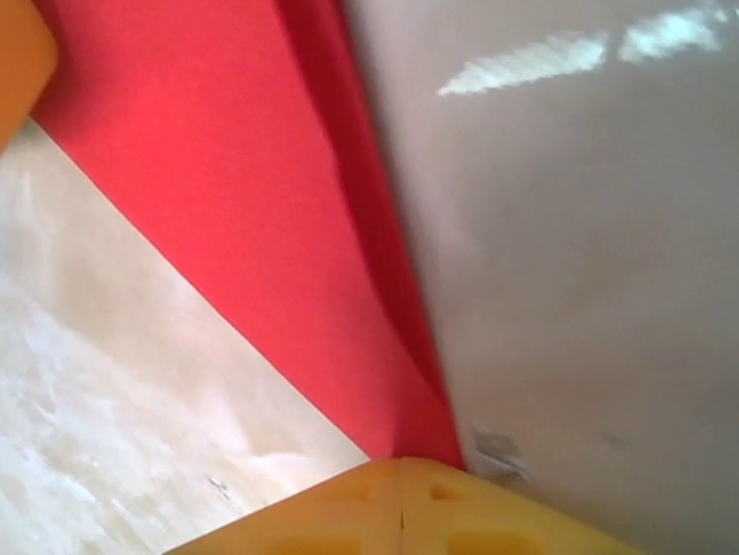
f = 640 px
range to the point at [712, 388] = 6.1 centimeters.
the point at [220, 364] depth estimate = 11.2 centimeters.
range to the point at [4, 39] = 8.6 centimeters.
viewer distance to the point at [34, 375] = 16.2 centimeters.
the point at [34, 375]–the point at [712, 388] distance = 15.5 centimeters.
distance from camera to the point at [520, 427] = 7.8 centimeters.
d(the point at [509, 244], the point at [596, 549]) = 3.3 centimeters.
